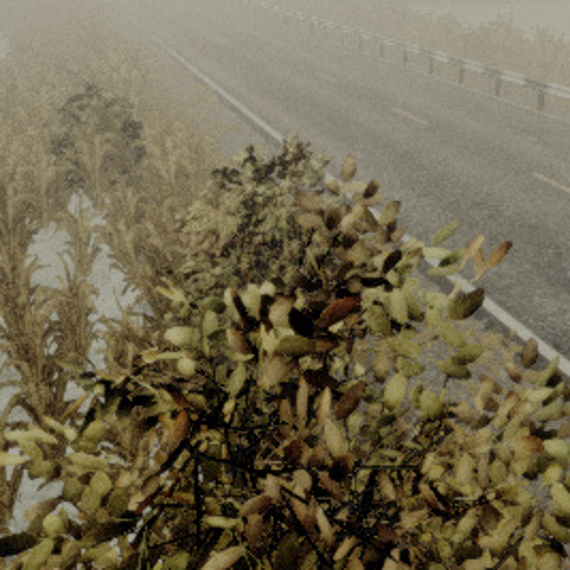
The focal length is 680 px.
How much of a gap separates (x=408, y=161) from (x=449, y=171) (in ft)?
3.45

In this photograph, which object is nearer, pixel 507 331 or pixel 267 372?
pixel 267 372

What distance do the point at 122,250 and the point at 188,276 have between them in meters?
2.98

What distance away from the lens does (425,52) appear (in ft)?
75.1

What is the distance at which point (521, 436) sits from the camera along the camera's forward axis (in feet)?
10.4

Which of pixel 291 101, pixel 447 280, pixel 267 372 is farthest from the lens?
pixel 291 101

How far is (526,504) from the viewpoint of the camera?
2978 mm

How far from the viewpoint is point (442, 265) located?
120 inches

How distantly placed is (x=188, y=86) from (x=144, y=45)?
10137 millimetres

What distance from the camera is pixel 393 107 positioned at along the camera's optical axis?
18.1m

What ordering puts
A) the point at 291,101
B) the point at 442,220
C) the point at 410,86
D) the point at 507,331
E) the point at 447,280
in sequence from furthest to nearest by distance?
the point at 410,86
the point at 291,101
the point at 442,220
the point at 447,280
the point at 507,331

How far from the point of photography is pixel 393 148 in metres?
15.0

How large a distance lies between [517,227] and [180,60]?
62.7 ft

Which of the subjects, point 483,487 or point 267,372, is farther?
point 483,487

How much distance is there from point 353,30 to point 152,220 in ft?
71.2

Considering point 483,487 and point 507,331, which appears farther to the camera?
point 507,331

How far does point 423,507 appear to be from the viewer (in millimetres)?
3676

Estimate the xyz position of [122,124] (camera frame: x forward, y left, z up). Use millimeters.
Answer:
(13529, 3253, 3315)

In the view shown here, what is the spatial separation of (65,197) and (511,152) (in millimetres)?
9191

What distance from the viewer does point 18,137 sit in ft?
44.7

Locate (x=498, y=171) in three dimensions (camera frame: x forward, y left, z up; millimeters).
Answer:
(13340, -4298, 2344)

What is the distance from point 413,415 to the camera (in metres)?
7.62

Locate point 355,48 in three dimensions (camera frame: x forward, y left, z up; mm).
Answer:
(28871, -3163, 10664)
